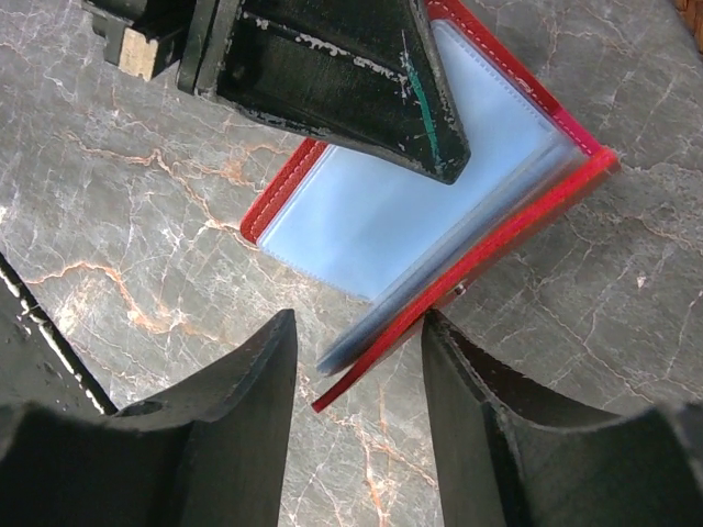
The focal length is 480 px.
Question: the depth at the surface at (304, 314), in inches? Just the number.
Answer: 8.6

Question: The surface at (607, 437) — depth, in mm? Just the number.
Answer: 41

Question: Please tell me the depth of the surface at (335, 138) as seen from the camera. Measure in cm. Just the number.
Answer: 13.7

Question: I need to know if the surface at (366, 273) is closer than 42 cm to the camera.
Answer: Yes.

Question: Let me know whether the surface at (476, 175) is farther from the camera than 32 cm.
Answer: No.

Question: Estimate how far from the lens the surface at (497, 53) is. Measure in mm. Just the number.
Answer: 139

